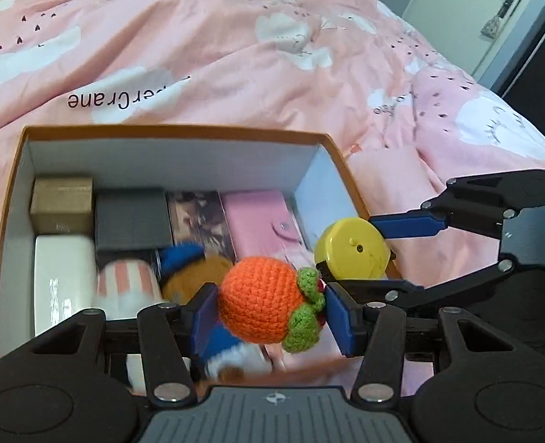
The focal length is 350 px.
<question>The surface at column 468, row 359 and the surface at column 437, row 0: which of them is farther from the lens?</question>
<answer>the surface at column 437, row 0</answer>
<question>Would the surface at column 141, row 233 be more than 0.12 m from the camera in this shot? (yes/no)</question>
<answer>yes</answer>
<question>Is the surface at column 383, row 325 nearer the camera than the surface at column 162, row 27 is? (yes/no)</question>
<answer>yes</answer>
